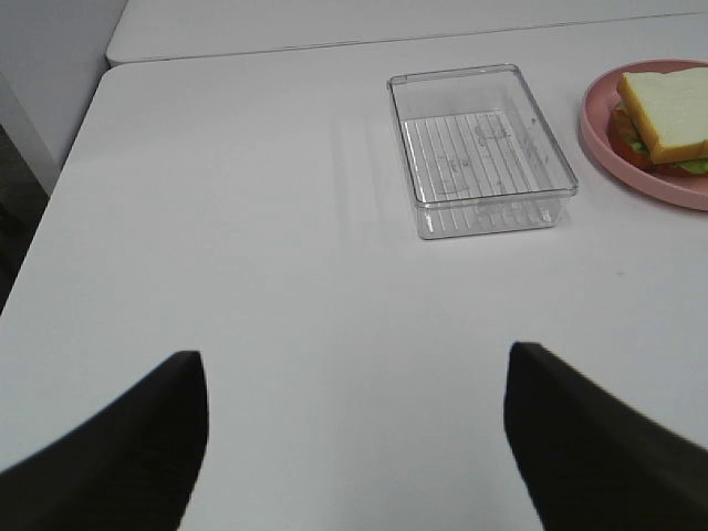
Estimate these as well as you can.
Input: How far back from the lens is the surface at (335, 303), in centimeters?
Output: 43.4 centimeters
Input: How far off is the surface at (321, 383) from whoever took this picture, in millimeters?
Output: 389 millimeters
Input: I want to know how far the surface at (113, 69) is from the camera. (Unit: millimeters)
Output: 682 millimeters
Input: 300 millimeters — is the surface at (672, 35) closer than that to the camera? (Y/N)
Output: N
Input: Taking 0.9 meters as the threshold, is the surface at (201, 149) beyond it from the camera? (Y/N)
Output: N
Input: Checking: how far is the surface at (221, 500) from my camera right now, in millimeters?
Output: 340 millimeters
